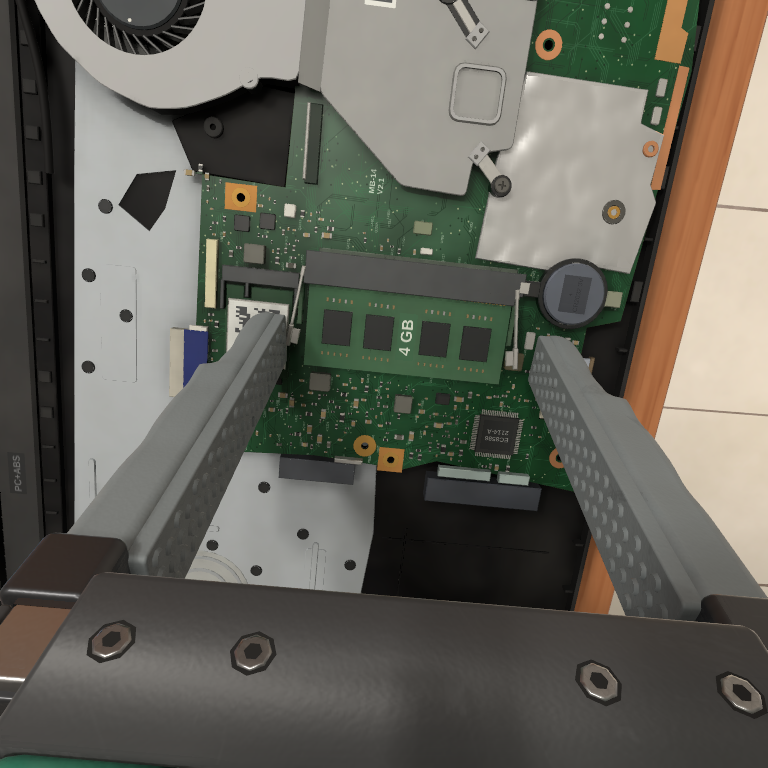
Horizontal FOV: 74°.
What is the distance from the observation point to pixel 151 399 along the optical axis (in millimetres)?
181

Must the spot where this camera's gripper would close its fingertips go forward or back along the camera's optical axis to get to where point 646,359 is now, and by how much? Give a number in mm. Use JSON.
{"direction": "forward", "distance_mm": 22}

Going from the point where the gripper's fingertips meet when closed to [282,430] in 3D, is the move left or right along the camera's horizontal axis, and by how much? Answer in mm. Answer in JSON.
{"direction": "left", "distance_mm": 45}

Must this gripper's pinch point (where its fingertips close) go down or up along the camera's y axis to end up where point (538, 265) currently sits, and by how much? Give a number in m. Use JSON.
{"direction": "up", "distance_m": 0.027}

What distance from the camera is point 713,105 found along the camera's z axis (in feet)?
0.554

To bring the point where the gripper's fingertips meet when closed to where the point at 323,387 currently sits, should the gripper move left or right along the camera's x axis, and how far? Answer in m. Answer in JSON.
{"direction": "left", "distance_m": 0.029}

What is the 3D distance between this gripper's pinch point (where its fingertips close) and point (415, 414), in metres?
0.026

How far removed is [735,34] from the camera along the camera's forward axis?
0.164 metres

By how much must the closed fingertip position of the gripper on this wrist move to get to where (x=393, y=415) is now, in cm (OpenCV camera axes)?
(-0.5, 2.3, 1.3)

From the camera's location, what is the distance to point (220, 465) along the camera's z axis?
10.8 cm

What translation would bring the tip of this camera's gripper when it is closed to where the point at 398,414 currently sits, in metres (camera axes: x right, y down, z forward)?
(-0.003, 0.023, 0.013)

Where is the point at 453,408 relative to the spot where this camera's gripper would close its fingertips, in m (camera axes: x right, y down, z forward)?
(0.016, 0.021, 0.013)

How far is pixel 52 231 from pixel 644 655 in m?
0.194

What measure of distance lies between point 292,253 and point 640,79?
4.74 inches

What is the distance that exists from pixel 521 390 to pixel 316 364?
0.072 meters

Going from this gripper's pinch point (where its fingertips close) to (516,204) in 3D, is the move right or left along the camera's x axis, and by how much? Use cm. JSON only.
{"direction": "right", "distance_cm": 3.4}

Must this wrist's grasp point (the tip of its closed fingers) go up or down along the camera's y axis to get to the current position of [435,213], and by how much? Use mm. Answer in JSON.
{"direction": "up", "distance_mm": 43}

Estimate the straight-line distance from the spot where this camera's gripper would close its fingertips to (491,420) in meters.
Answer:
0.041

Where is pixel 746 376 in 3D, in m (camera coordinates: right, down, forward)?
(0.691, -0.014, 0.970)

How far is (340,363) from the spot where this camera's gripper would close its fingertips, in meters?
0.025
